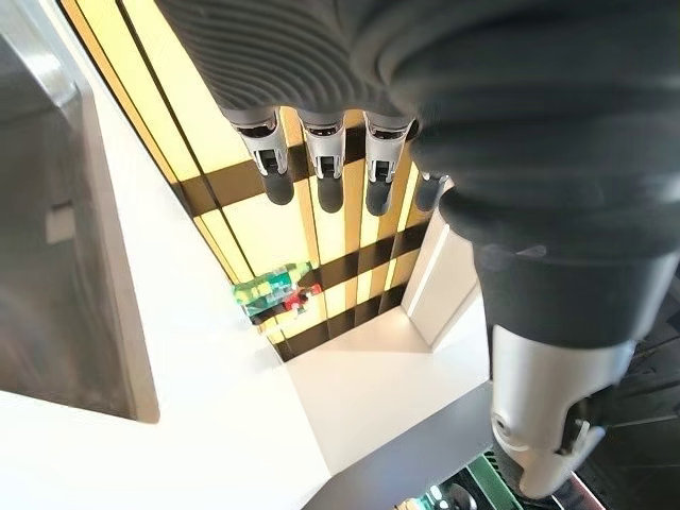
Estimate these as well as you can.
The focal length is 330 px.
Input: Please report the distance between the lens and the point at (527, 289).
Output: 2.8 inches
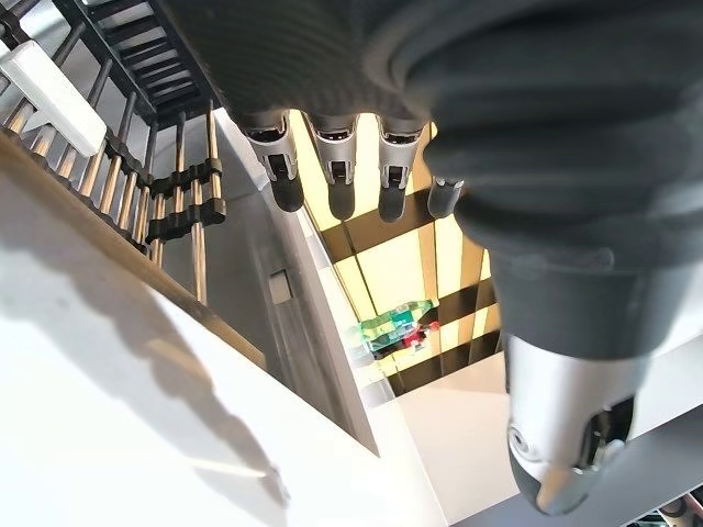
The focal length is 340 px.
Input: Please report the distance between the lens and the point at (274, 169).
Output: 5.7 inches
